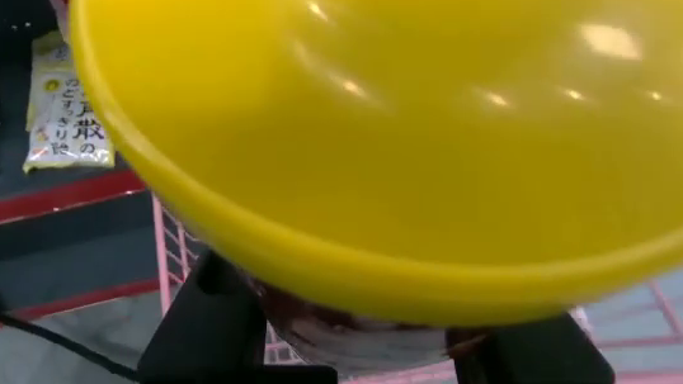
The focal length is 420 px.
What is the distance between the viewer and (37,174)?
59.1 cm

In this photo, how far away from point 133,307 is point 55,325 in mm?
184

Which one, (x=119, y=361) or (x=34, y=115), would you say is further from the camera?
(x=119, y=361)

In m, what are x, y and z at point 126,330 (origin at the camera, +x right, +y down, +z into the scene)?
(-0.504, 0.326, 0.955)

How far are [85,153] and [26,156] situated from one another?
0.337 feet

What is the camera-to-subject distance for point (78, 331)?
0.946 meters

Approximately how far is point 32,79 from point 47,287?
515 mm

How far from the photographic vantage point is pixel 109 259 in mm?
937

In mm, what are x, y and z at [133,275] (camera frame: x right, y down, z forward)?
(-472, 192, 928)

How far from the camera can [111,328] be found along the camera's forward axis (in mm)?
954

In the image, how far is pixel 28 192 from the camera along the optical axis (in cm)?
58.5

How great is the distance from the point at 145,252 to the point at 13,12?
53.7 cm

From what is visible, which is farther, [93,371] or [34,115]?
[93,371]

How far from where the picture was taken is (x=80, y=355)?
930 mm

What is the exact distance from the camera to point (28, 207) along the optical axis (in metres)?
0.600

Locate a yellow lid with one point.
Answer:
(405, 109)

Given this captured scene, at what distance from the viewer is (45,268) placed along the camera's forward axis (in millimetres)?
923
